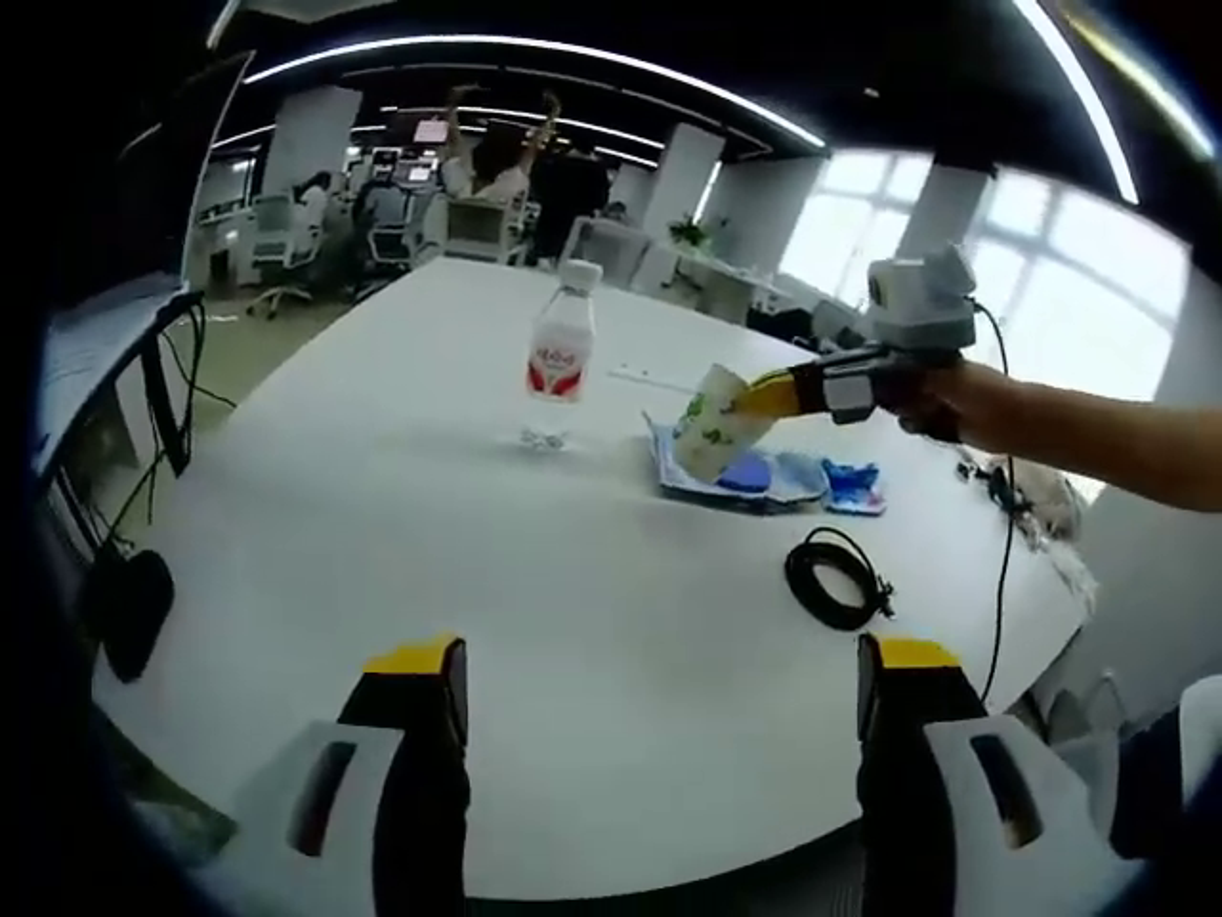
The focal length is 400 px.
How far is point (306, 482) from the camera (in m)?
0.239
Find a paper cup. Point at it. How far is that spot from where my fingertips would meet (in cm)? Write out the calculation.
Where the fingertips would meet: at (642, 626), depth ≈ 12.4 cm
Paper cup: at (715, 434), depth ≈ 29.7 cm
Forward = object depth - fingertip depth = 29.7 - 12.4 = 17.3 cm
Right of the fingertips ≈ 5.1 cm
Down from the fingertips ≈ -7.7 cm
Distance = √(forward² + right² + down²) = √(17.3² + 5.1² + (-7.7)²) = 19.6 cm
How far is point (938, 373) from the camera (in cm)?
20.9
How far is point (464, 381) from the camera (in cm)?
43.3
